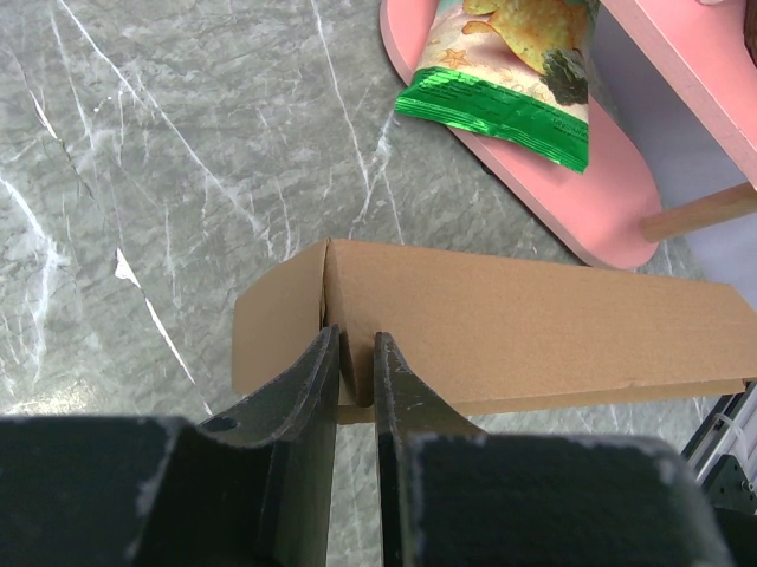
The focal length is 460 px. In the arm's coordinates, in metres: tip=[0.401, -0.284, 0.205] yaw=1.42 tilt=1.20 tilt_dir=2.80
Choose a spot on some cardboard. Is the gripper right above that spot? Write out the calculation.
Cardboard: at (503, 333)
Spot straight below the gripper: (358, 341)
Error right in the picture ~ 0.059 m
Error up in the picture ~ 0.008 m
Picture right, in the arm's axes = (cos(yaw), sin(yaw)) = (cos(1.42), sin(1.42)) = (0.150, 0.989)
Picture up, in the arm's axes = (-sin(yaw), cos(yaw)) = (-0.989, 0.150)
Move = error right * picture right + error up * picture up = 0.059 * (0.150, 0.989) + 0.008 * (-0.989, 0.150) = (0.001, 0.060) m
New position = tip + move = (0.401, -0.284) + (0.001, 0.060) = (0.402, -0.224) m
Distance to move = sqrt(0.001**2 + 0.060**2) = 0.060 m
Lined up (within 0.02 m)? 0.060 >= 0.02, so no
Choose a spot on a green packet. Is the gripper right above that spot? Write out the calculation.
Green packet: at (500, 73)
Spot straight below the gripper: (358, 341)
Error right in the picture ~ 0.161 m
Error up in the picture ~ 0.242 m
Picture right, in the arm's axes = (cos(yaw), sin(yaw)) = (cos(1.42), sin(1.42)) = (0.150, 0.989)
Picture up, in the arm's axes = (-sin(yaw), cos(yaw)) = (-0.989, 0.150)
Move = error right * picture right + error up * picture up = 0.161 * (0.150, 0.989) + 0.242 * (-0.989, 0.150) = (-0.215, 0.196) m
New position = tip + move = (0.401, -0.284) + (-0.215, 0.196) = (0.186, -0.088) m
Distance to move = sqrt((-0.215)**2 + 0.196**2) = 0.291 m
Lined up (within 0.02 m)? 0.291 >= 0.02, so no
